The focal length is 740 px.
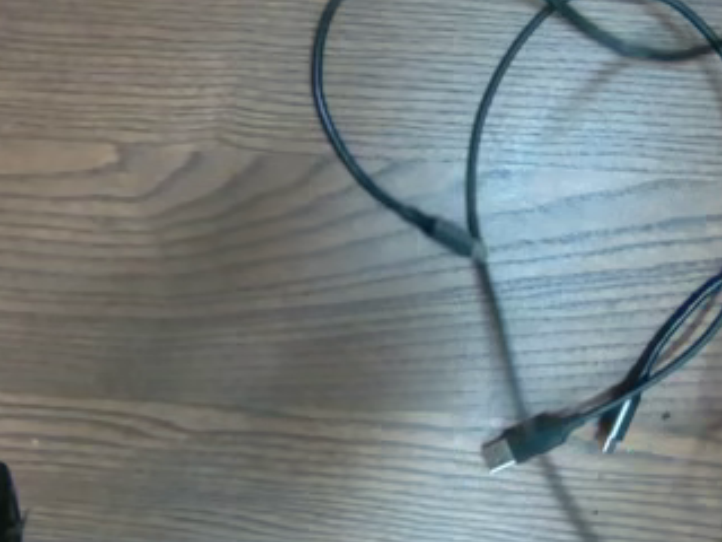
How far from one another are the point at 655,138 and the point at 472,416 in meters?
0.16

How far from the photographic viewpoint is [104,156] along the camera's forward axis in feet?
1.16

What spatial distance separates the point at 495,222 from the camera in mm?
348

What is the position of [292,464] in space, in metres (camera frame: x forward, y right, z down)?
(0.358, -0.033, 0.093)

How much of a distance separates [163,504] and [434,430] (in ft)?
0.45

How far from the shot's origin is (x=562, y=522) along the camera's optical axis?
355mm

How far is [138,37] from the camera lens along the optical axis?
351mm

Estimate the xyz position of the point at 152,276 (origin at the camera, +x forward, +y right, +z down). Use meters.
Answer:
(0.356, -0.100, 0.002)

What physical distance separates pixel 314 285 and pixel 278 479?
0.314ft

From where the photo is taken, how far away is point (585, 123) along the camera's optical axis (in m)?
0.34

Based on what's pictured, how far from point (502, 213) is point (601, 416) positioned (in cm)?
10.9

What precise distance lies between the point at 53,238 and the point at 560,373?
9.96 inches

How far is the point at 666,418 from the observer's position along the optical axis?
1.147ft

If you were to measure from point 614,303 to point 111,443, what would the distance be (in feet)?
0.83

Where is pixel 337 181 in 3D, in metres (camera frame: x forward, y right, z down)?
(0.350, -0.011, -0.043)

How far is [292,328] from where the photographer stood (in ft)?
1.16

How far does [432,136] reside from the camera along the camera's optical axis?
0.35 metres

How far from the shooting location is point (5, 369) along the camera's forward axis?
0.36m
